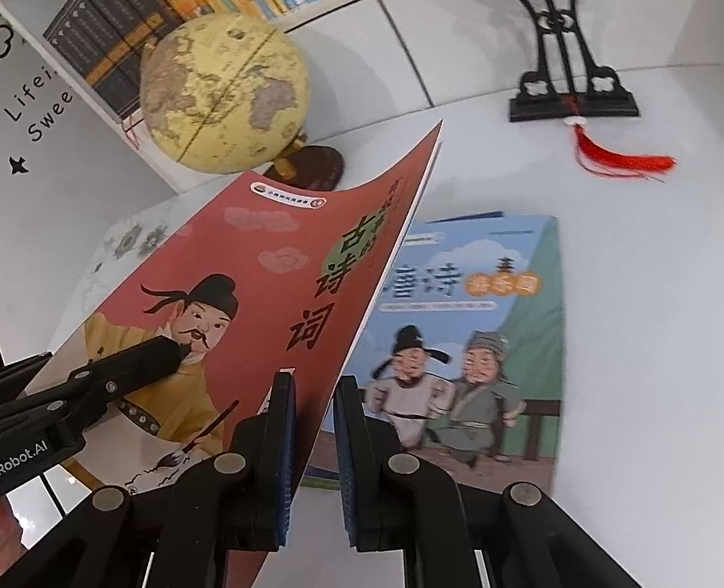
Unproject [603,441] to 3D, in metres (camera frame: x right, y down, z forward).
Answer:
(0.159, 0.094, 0.207)

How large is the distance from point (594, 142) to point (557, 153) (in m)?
0.045

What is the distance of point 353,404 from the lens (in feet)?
0.338

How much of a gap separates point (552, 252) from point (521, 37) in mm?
294

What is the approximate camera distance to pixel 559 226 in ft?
1.009

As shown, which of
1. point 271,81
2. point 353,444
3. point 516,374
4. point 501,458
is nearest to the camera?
point 353,444

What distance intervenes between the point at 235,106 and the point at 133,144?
1.278 ft

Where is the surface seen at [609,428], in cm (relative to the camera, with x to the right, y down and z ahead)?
(16.4, 8.6, 21.0)

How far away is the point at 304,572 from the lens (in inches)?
9.29

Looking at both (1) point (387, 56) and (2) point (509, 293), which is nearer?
(2) point (509, 293)

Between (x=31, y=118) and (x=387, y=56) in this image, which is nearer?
(x=387, y=56)

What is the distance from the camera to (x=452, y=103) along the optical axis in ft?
1.531

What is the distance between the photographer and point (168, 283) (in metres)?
0.194

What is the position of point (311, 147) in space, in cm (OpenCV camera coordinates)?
(-6.6, -20.3, 51.6)

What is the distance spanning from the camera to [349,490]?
0.078 meters

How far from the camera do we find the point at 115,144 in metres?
1.621

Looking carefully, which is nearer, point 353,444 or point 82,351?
point 353,444

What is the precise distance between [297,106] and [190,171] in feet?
1.197

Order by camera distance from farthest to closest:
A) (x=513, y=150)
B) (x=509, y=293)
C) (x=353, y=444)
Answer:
1. (x=513, y=150)
2. (x=509, y=293)
3. (x=353, y=444)

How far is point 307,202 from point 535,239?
0.178m

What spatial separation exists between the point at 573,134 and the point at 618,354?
24.3 centimetres

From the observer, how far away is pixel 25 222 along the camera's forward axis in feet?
3.898

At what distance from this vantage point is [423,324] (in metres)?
0.291
